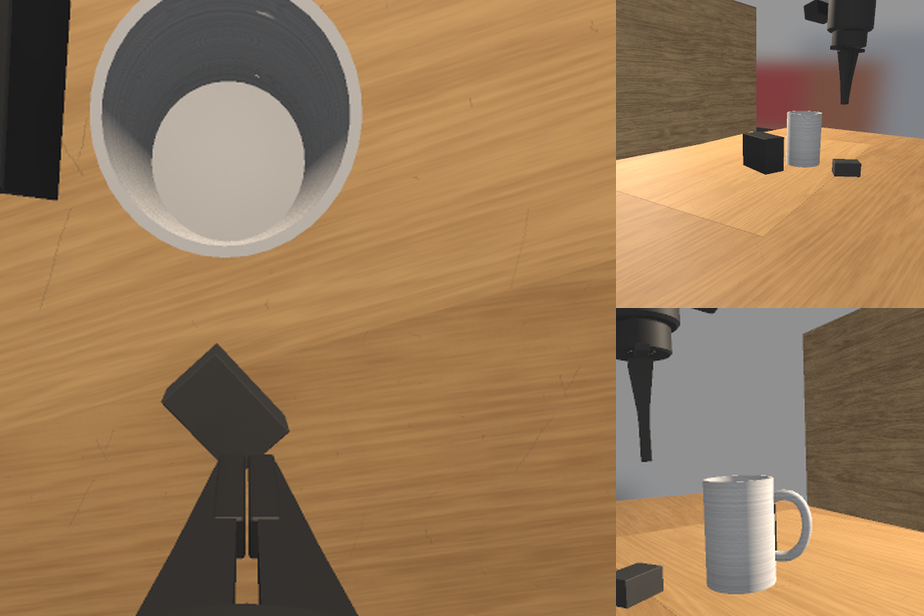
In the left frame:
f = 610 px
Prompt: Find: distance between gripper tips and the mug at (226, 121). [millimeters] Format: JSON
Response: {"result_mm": 156}

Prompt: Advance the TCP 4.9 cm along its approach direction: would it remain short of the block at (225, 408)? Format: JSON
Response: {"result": true}

